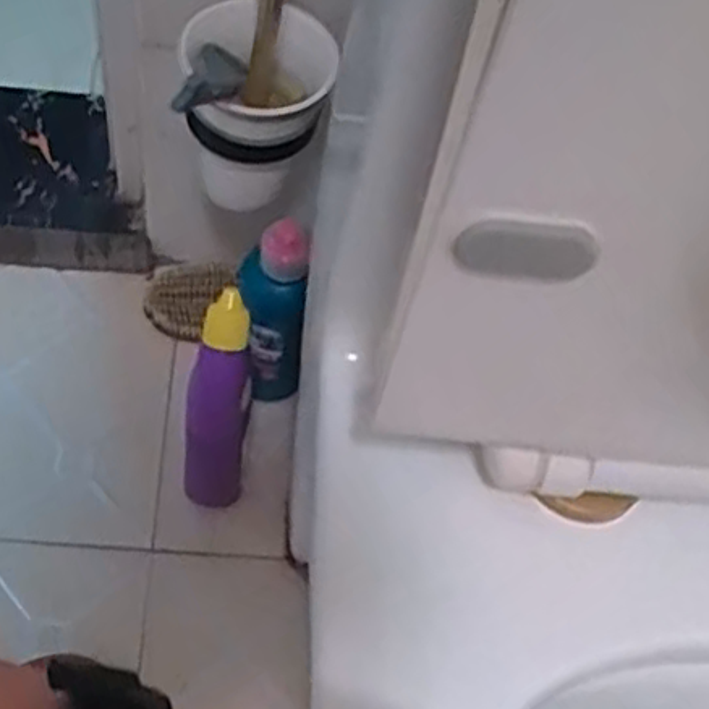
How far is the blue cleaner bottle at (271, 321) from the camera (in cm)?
75.2
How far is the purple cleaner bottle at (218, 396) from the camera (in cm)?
69.4
